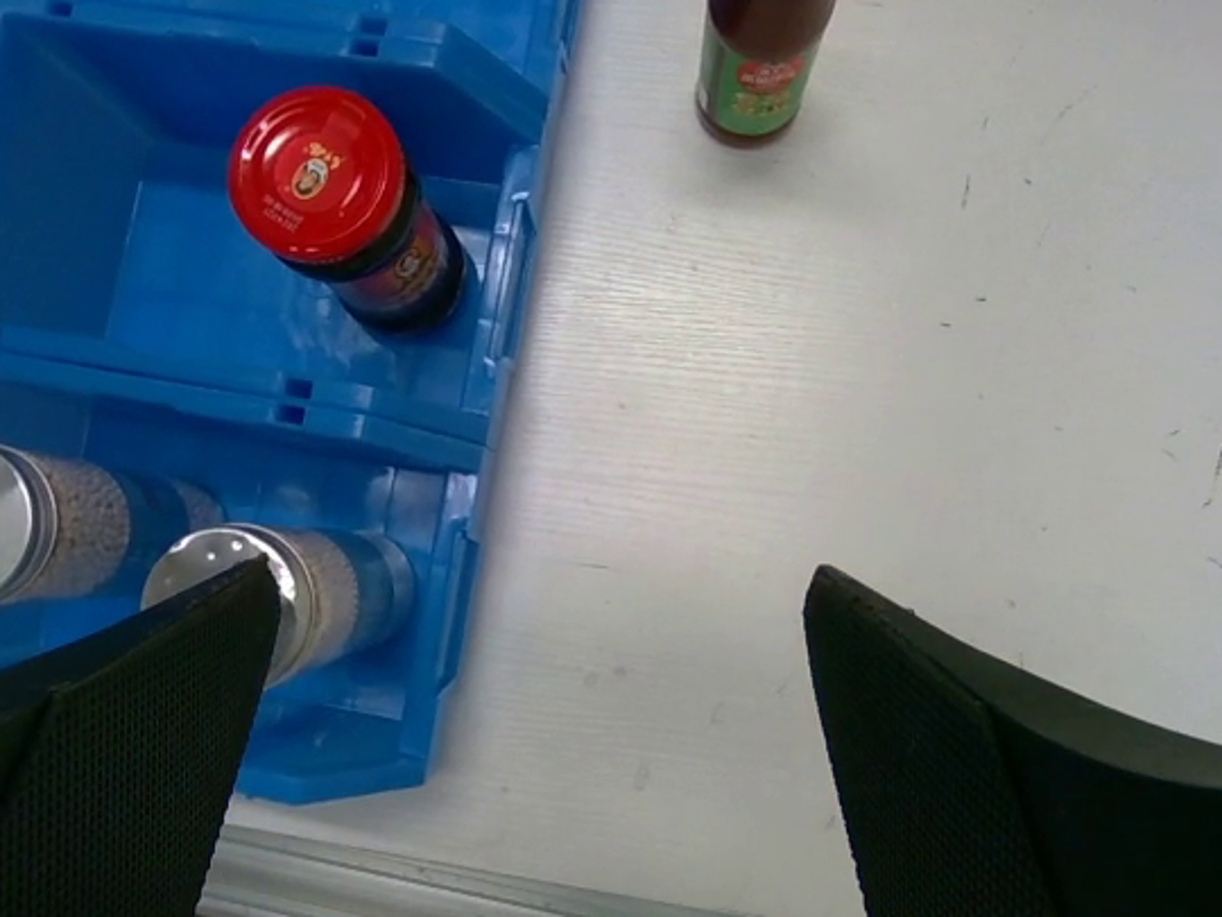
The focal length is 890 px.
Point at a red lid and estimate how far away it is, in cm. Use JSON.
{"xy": [315, 175], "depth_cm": 32.4}
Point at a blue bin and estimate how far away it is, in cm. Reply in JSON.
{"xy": [345, 730], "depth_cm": 41.3}
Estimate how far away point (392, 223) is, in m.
0.331
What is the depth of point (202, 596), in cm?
12.6
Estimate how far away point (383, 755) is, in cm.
38.2
